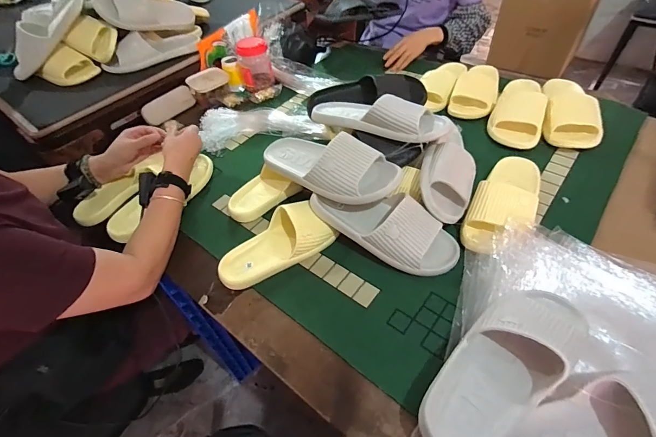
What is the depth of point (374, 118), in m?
0.64
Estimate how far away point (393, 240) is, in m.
0.55
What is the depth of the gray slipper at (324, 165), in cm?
61.4
